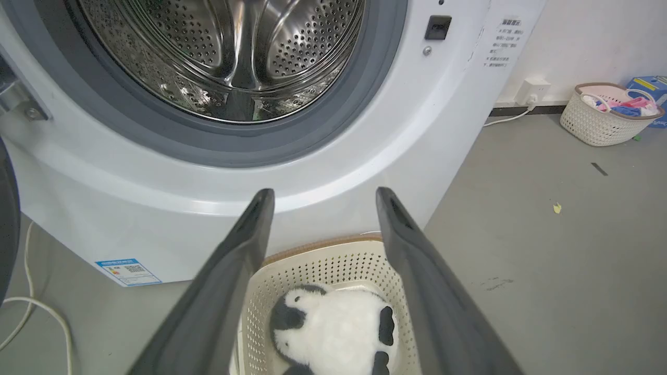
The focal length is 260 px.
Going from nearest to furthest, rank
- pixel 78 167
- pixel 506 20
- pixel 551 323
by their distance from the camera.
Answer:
1. pixel 506 20
2. pixel 78 167
3. pixel 551 323

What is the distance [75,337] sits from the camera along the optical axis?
0.456 m

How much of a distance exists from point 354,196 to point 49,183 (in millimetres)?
380

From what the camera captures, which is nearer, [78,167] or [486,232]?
[78,167]

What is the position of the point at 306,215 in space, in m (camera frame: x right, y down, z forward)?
(-0.036, 0.053, 0.402)

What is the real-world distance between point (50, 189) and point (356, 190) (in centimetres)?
38.4

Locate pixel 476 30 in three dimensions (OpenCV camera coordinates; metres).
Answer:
(0.142, -0.147, 0.239)

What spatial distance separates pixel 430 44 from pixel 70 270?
80.2 centimetres

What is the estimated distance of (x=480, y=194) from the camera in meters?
0.740

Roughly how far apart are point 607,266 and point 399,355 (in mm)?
608

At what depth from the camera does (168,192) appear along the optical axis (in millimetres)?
350

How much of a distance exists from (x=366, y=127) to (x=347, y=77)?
0.213 ft

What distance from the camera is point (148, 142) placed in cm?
29.2

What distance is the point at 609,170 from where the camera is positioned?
2.755ft

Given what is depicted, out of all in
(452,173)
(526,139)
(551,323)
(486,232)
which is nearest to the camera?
(452,173)

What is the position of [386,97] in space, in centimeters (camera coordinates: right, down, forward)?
(6.8, -9.9, 29.6)

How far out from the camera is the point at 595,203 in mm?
737

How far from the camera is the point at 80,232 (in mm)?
357

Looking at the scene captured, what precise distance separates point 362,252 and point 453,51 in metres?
0.352

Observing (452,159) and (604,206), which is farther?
(604,206)

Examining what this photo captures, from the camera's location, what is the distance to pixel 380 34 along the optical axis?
0.242m

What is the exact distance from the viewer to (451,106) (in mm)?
293
